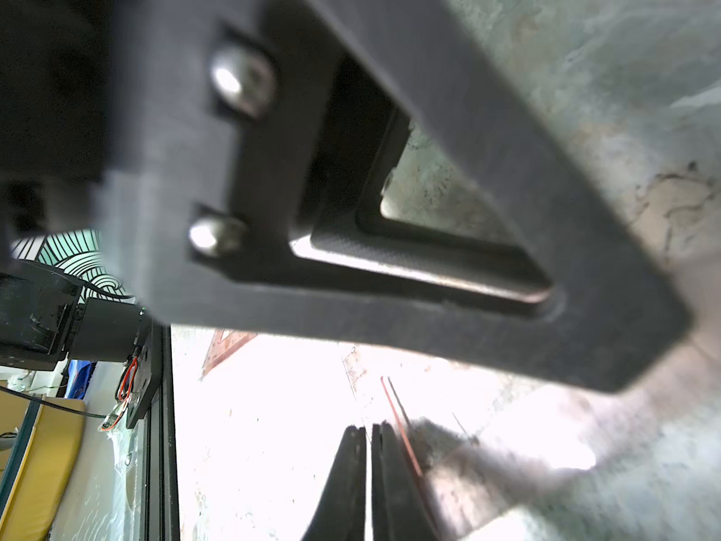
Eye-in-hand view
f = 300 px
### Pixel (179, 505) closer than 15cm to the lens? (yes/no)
no

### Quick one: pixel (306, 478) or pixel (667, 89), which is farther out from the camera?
pixel (306, 478)

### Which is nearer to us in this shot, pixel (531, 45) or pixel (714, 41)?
pixel (714, 41)

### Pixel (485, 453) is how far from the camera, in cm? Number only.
8.0

